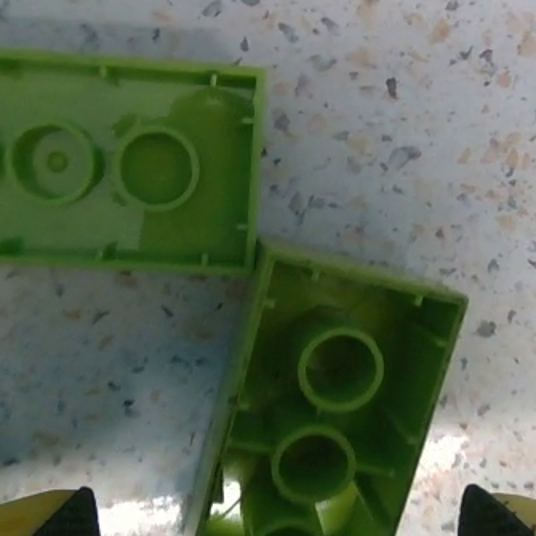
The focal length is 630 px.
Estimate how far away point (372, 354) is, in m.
0.10
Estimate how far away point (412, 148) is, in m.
0.11
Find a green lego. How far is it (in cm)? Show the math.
Location: (344, 344)
Edges: (212, 431), (410, 485)
Size in the image = sqrt((410 - 212)^2 + (485 - 431)^2) = 205 px
Actual size ≈ 3.3 cm
Depth = focal length * actual size / size in the image = 630 * 3.3 / 205 = 10.1 cm
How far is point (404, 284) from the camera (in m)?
0.09
